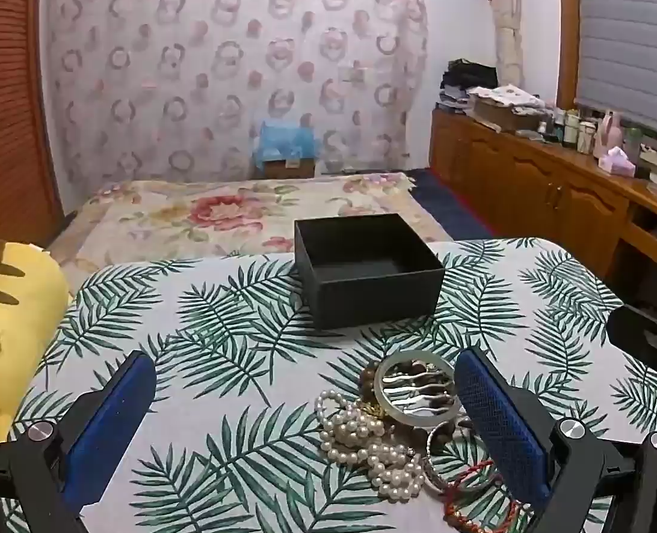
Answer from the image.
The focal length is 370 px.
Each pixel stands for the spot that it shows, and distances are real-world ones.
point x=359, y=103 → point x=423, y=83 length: 0.5m.
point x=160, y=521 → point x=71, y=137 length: 2.3m.
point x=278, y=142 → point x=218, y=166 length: 0.4m.
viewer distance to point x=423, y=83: 2.1m.
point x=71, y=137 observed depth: 1.7m.
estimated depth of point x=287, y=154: 2.0m.
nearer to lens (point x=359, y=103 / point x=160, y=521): Point x=160, y=521.
